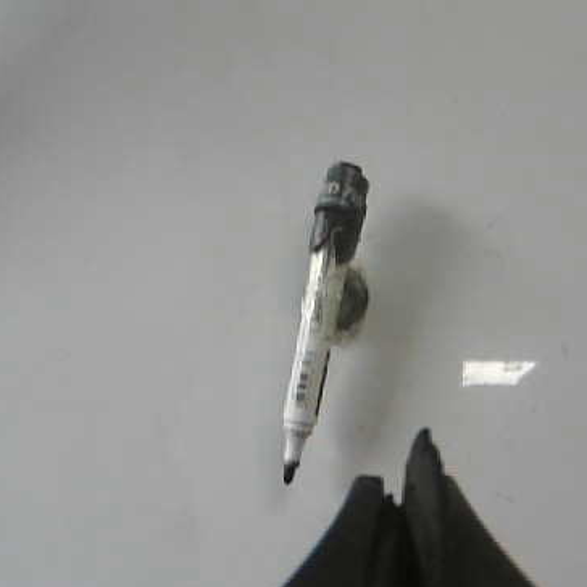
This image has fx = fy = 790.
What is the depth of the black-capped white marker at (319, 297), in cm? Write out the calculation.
Real size ≈ 12.6 cm
Edges: (283, 450), (351, 165)
Apparent size = √((351 - 283)² + (450 - 165)²) = 293 px
Distance from the camera = focal length · real size / apparent size = 790 · 12.6 / 293 = 34.0 cm
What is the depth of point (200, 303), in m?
0.36
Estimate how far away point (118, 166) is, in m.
0.37
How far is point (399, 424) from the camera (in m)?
0.36
